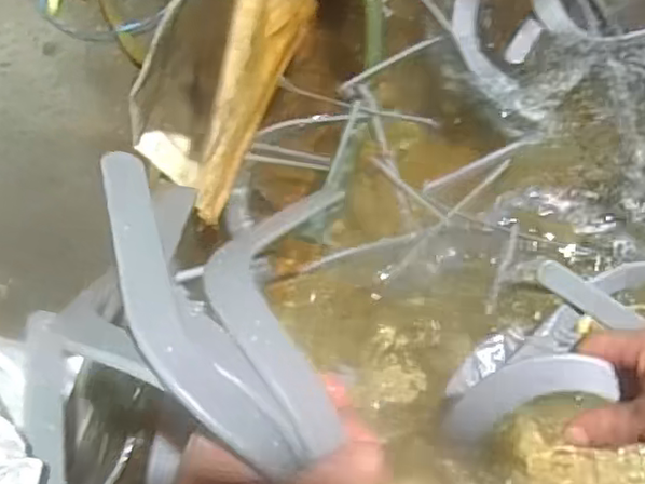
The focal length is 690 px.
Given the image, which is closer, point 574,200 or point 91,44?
point 574,200

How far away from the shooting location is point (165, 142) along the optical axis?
57.1cm

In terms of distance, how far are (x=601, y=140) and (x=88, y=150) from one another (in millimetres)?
635

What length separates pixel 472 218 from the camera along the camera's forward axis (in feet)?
2.10

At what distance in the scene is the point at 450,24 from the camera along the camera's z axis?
2.371 ft

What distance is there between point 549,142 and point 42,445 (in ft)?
1.64

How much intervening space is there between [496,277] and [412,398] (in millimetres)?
128

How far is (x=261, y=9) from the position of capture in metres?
0.67

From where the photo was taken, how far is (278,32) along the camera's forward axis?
0.70 meters

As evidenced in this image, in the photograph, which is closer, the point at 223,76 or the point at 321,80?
the point at 223,76

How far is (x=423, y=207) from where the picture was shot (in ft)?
2.10

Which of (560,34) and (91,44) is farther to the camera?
(91,44)

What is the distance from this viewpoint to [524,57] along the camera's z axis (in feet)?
2.31

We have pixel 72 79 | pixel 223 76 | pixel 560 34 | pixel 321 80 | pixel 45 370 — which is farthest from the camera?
pixel 72 79

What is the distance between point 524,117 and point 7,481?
55.5 cm

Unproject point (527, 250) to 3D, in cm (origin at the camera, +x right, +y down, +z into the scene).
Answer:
(18.6, 0.7, 61.9)

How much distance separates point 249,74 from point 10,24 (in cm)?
50.5

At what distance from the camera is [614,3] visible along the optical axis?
0.73 meters

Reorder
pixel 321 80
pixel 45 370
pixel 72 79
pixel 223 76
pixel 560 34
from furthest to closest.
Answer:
pixel 72 79
pixel 321 80
pixel 560 34
pixel 223 76
pixel 45 370

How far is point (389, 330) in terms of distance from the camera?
0.59 metres

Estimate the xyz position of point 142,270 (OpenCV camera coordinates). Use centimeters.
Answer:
(-7.8, 1.2, 30.5)

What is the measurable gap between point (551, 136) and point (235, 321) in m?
0.47

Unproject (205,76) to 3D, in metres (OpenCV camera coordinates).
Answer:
(-0.105, -0.149, 0.614)
